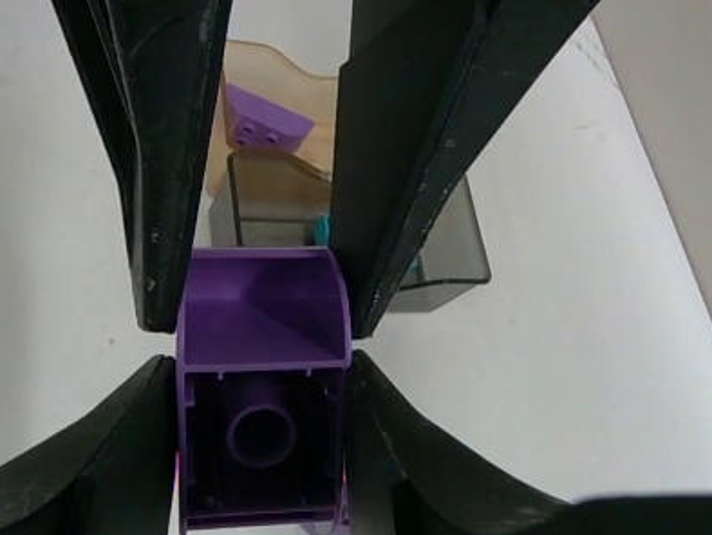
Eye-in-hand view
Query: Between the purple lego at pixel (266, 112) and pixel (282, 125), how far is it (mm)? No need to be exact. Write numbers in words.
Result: Thirteen millimetres
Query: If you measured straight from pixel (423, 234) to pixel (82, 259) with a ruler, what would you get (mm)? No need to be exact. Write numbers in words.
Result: Three hundred twenty-five millimetres
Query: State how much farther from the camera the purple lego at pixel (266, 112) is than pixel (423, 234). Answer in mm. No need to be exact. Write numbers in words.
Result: Three hundred thirty millimetres
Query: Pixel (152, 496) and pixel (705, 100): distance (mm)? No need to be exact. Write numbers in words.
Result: Six hundred seventeen millimetres
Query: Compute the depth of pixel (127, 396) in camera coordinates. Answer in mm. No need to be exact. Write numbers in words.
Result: One hundred fourteen millimetres
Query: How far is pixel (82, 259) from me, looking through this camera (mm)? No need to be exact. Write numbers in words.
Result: Four hundred six millimetres
